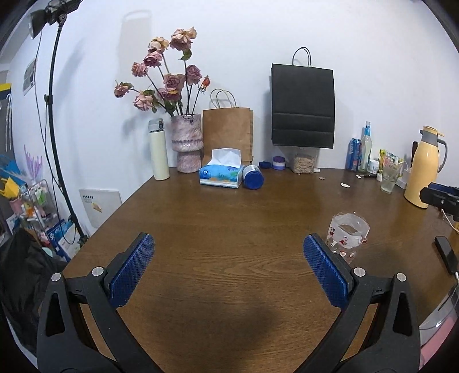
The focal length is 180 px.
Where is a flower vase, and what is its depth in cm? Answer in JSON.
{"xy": [187, 130], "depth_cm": 64.5}
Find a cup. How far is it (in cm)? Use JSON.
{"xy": [349, 236], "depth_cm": 20.7}
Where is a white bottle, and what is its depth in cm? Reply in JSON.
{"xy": [157, 134], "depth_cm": 58.6}
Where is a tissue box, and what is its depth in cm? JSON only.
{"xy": [217, 175], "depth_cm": 57.4}
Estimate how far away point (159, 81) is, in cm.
66.4
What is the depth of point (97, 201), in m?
0.952
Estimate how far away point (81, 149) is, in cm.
81.6
